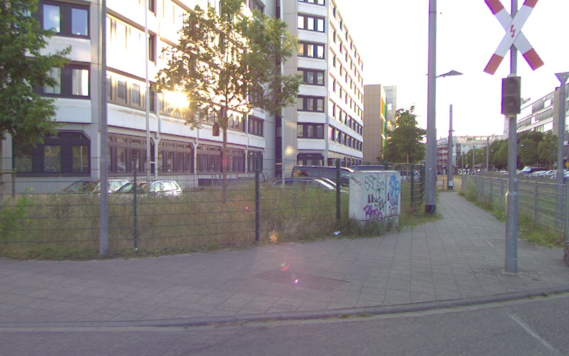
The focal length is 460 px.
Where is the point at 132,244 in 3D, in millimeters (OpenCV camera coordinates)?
(-2691, 1137, 7877)

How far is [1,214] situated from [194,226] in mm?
3462

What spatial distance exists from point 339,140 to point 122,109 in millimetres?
45878

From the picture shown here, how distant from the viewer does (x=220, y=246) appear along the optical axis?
8545mm

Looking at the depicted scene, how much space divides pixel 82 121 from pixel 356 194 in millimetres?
18144

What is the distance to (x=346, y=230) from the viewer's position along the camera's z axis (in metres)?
10.7

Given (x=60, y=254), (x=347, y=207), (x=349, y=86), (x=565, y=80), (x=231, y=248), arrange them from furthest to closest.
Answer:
(x=349, y=86)
(x=565, y=80)
(x=347, y=207)
(x=231, y=248)
(x=60, y=254)

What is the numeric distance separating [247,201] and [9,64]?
754cm

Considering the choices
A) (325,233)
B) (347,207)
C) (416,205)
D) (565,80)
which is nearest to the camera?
(325,233)

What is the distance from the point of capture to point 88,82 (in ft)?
78.7

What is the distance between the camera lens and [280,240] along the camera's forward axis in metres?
9.32

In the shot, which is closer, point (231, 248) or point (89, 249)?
point (89, 249)

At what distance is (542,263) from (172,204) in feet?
23.0

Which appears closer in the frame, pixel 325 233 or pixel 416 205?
pixel 325 233

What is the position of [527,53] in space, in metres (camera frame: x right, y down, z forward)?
(3.61, -1.81, 7.41)

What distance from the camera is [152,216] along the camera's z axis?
929 cm

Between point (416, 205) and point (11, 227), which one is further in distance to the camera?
point (416, 205)

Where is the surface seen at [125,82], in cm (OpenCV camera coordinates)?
(-964, -557, 2691)

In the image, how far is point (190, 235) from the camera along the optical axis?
854 centimetres

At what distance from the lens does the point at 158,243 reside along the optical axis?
8.30m

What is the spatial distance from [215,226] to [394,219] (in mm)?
5064

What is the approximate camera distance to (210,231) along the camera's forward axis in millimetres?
8788

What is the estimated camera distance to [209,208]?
32.1 ft
